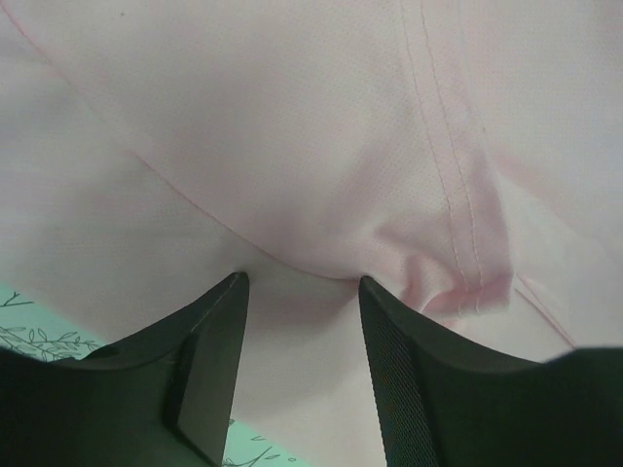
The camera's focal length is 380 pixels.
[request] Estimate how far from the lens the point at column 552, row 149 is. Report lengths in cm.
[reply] 14.9 cm.
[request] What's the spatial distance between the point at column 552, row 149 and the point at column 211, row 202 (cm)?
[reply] 13.5 cm.
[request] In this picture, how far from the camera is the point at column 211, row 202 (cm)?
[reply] 14.4 cm.
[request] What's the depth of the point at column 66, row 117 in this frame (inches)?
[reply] 5.0 in.
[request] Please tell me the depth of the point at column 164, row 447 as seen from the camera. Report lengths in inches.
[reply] 2.7 in.
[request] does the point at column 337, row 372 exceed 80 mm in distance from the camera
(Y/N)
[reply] Y.
